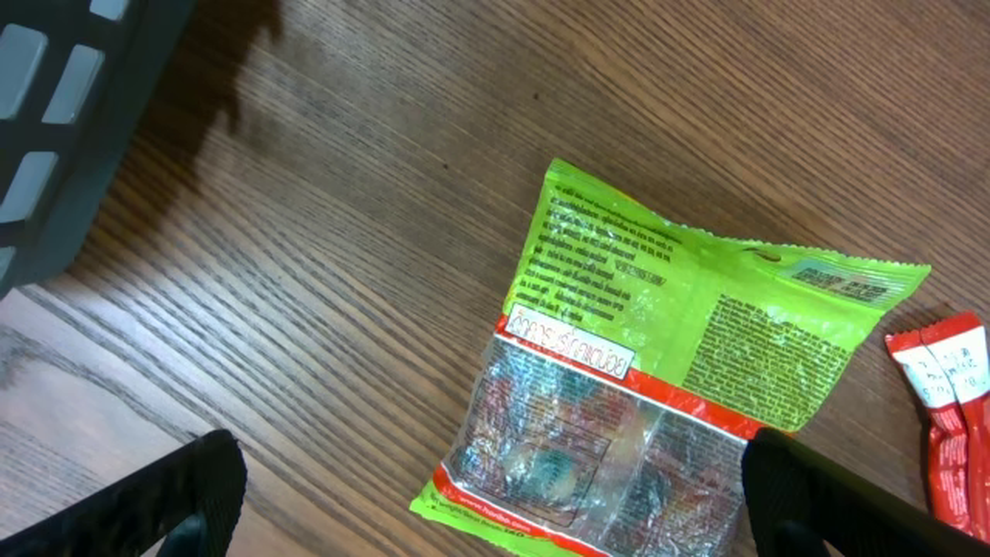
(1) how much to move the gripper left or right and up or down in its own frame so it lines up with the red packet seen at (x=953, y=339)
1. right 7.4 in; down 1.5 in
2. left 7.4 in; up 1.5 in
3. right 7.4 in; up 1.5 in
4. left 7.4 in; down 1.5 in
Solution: 1. right 7.4 in; down 1.5 in
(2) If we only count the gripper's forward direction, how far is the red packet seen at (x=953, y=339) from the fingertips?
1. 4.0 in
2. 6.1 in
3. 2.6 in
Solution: 1. 4.0 in
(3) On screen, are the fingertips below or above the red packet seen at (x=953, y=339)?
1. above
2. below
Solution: 2. below
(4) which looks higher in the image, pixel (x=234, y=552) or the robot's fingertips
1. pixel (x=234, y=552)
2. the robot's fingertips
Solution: 2. the robot's fingertips
